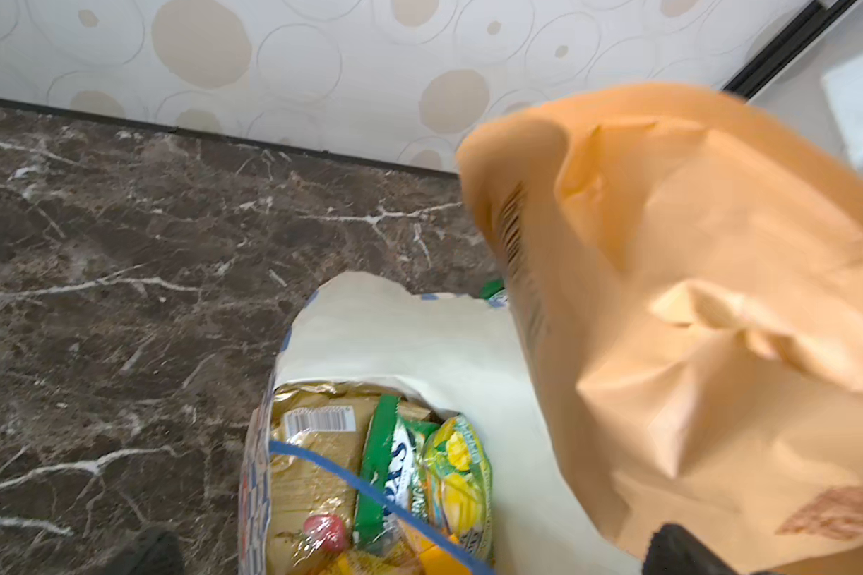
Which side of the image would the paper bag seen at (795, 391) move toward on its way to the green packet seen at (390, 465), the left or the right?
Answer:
Left
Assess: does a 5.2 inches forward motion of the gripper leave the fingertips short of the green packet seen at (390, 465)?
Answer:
Yes
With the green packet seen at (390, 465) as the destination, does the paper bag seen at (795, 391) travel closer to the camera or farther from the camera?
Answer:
Farther
